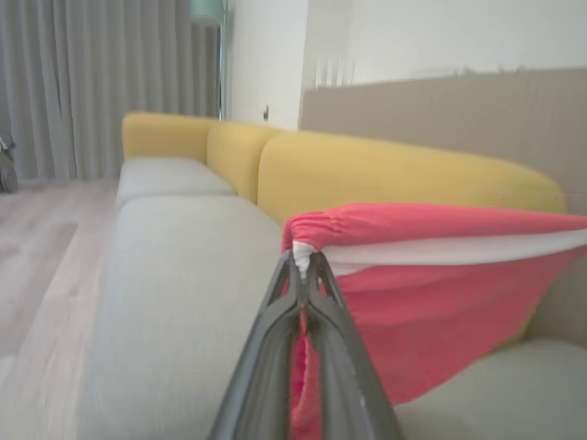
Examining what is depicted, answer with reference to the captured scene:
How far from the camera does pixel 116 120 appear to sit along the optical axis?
3.031 metres

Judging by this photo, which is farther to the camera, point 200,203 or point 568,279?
point 200,203

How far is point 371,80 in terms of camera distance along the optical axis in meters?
1.578

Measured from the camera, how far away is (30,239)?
63.52 inches

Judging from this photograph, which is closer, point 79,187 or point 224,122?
point 224,122

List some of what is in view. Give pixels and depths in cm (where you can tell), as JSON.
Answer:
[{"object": "yellow backrest", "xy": [386, 171], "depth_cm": 71.8}, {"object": "garment", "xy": [435, 317]}, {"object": "grey seat", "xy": [184, 275], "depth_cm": 67.3}, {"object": "white band", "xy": [460, 249]}]

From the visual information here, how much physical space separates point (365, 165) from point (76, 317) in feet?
3.648

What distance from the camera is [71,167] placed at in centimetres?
296.7

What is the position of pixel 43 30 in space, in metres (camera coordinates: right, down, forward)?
(-2.167, -1.652, 2.581)

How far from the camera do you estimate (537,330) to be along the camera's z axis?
2.223 ft

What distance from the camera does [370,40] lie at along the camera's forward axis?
1561mm

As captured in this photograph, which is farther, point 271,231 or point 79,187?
point 79,187

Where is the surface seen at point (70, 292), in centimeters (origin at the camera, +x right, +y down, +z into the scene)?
(-89.7, 29.1, 118.5)

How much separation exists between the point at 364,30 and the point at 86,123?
2.723m

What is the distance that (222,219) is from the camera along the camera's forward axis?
3.500 ft

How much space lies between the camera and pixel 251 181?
5.097 feet

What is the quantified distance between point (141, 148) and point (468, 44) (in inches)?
90.73

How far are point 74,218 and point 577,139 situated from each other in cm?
244.9
